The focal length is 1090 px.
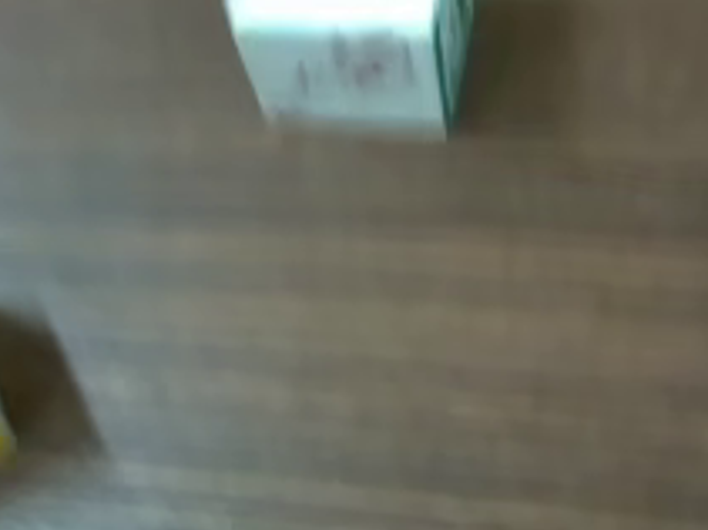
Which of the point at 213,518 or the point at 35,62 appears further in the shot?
the point at 35,62

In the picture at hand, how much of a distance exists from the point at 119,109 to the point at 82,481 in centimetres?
6.8

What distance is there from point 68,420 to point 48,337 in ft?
0.05

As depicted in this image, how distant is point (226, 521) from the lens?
16.0cm

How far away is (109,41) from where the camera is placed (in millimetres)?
201

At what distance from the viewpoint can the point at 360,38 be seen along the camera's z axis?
16.0 centimetres

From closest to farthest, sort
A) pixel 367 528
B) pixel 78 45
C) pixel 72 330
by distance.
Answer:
1. pixel 367 528
2. pixel 72 330
3. pixel 78 45

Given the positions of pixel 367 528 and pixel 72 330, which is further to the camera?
pixel 72 330

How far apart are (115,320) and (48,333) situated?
12mm

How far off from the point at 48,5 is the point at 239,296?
7.5 cm

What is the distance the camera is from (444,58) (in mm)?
166

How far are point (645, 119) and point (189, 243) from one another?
0.07 metres

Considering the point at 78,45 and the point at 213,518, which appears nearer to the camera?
the point at 213,518

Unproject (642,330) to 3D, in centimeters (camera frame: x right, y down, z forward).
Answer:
(4.1, 1.0, 16.3)

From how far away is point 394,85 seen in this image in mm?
170

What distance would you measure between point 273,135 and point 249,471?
5.8cm

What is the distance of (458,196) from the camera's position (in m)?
0.18

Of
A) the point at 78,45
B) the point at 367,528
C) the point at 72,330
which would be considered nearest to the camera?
the point at 367,528

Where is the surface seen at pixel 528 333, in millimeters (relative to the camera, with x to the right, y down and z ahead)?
(25, 10, 165)

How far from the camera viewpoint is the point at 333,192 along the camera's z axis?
180mm

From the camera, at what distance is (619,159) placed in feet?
0.57

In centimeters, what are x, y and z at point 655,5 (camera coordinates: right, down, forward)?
(4.8, -4.1, 18.5)

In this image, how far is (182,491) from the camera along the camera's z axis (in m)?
0.16
